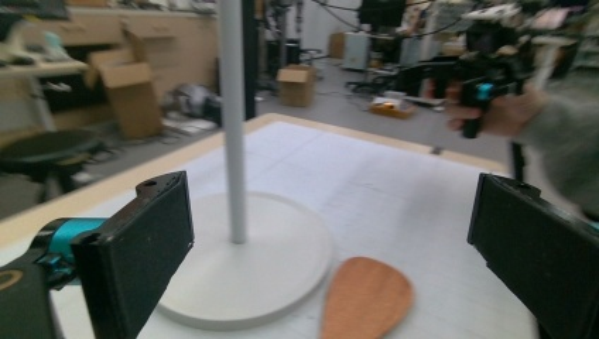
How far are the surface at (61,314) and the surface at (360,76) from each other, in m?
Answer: 4.96
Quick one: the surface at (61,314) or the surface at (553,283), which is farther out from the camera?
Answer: surface at (61,314)
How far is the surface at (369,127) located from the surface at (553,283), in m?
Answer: 2.69
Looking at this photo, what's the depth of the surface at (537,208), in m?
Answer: 0.07
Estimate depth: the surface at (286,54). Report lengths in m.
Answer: 3.69
